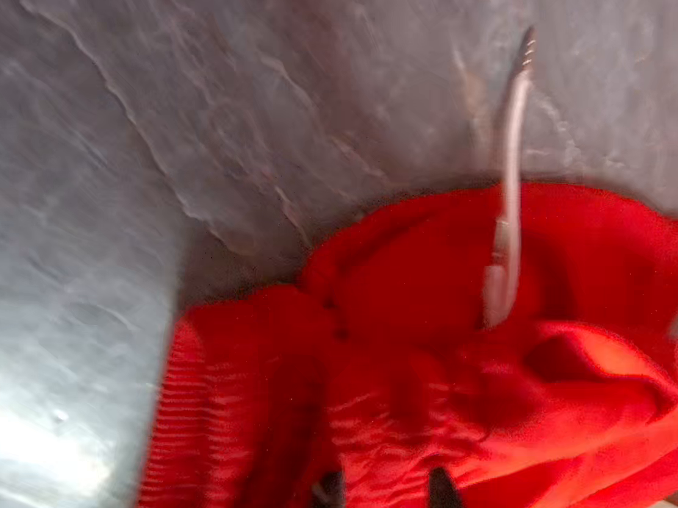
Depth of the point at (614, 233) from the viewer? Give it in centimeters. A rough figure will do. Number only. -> 24
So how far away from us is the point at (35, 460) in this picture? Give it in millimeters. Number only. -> 119
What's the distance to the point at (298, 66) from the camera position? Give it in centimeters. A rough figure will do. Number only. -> 12
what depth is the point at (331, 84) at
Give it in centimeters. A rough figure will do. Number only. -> 12
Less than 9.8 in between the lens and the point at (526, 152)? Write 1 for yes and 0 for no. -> 1
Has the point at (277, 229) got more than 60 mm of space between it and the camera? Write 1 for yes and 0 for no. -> 1
